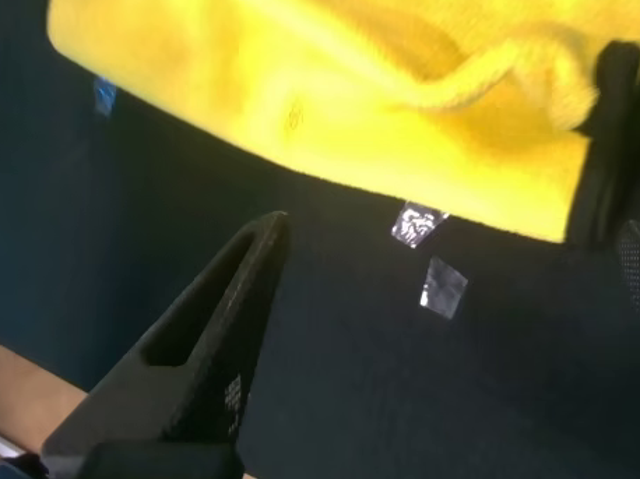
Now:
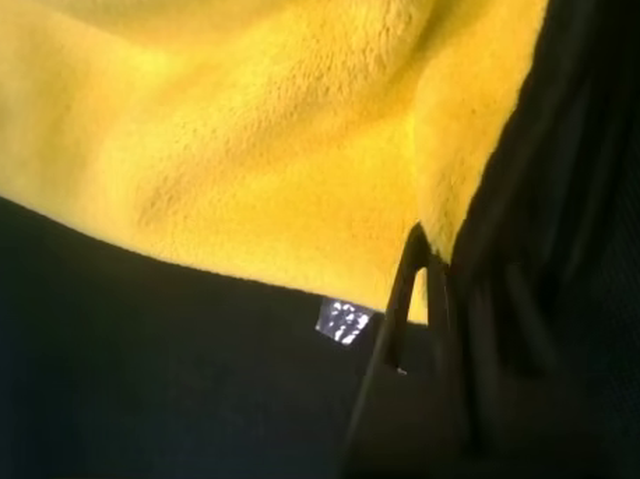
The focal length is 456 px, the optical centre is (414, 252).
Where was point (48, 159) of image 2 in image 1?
[219, 84]
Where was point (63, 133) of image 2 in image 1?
[234, 66]
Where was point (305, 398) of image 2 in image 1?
[376, 285]
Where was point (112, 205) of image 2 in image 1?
[268, 121]
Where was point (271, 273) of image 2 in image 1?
[376, 180]
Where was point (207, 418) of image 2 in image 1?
[292, 299]
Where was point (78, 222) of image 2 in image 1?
[236, 132]
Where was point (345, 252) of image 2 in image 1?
[434, 168]
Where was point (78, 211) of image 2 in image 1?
[238, 123]
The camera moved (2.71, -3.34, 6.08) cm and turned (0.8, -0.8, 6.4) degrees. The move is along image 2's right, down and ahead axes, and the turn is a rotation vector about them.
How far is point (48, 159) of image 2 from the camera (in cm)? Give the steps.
Match in image 1: (219, 84)
Lens distortion: small
With the camera's turn undone = (219, 84) rotated by (-0.8, 0.8, -6.4) degrees = (210, 114)
Parallax in x = 210 − 48 = 162 px
Pixels from centre = 210 − 414 = -204 px
Depth = (focal length × move right − pixels from centre × move ahead) / parallax = (456 × 2.71 − (-204) × 6.08) / 162 = (1235.76 − (-1240.32)) / 162 = 2476.08 / 162 = 15.3 cm
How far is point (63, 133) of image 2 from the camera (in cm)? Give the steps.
Match in image 1: (234, 66)
Lens distortion: small
With the camera's turn undone = (234, 66) rotated by (-0.8, 0.8, -6.4) degrees = (223, 95)
Parallax in x = 223 − 63 = 160 px
Pixels from centre = 223 − 414 = -191 px
Depth = (focal length × move right − pixels from centre × move ahead) / parallax = (456 × 2.71 − (-191) × 6.08) / 160 = (1235.76 − (-1161.28)) / 160 = 2397.04 / 160 = 15.0 cm
